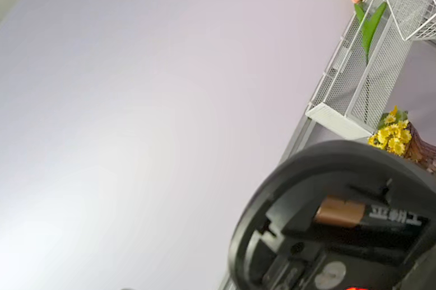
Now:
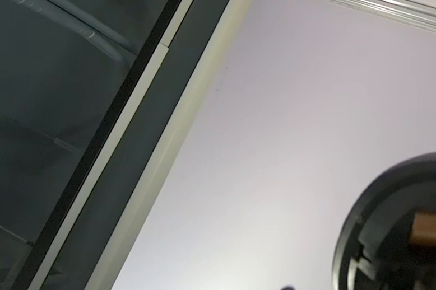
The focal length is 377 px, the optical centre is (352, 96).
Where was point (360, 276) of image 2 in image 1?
[261, 247]
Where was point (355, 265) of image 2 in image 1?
[258, 237]
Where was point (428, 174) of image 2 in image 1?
moved
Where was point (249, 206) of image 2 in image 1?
[81, 130]
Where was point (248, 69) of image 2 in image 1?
out of view
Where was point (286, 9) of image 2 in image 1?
out of view
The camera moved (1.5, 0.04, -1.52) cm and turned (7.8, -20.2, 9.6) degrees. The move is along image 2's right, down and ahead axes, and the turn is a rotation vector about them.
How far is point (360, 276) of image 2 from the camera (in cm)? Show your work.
Match in image 1: (261, 247)
Lens distortion: small, but non-square pixels can throw off triangulation
Depth by eye ≈ 10.3 cm
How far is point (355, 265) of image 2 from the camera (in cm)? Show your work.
Match in image 1: (258, 237)
Lens distortion: small, but non-square pixels can throw off triangulation
Depth by eye ≈ 10.3 cm
